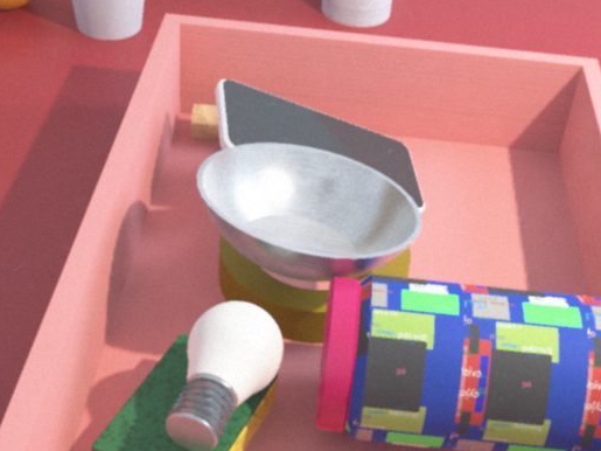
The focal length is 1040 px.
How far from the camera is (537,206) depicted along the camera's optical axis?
27.47 inches

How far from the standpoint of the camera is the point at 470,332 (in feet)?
1.572

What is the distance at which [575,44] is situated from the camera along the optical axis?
89.4 cm

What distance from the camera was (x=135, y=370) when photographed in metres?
0.553

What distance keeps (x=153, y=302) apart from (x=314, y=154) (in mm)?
126

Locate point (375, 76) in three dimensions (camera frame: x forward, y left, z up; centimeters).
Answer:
(72.5, -5.2, 10.4)

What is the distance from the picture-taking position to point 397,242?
557 mm

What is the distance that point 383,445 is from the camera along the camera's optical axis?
524mm

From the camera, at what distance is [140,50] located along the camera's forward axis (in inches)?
32.70

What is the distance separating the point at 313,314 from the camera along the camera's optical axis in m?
0.566

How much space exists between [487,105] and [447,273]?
0.511 ft

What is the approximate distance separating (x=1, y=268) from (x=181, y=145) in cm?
16.5

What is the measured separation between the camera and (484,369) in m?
0.474

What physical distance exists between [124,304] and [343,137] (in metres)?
0.187

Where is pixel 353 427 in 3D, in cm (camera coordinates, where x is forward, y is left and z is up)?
(49.3, -2.5, -9.6)

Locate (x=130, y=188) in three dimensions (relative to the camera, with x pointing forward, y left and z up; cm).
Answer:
(59.4, 9.7, 2.1)
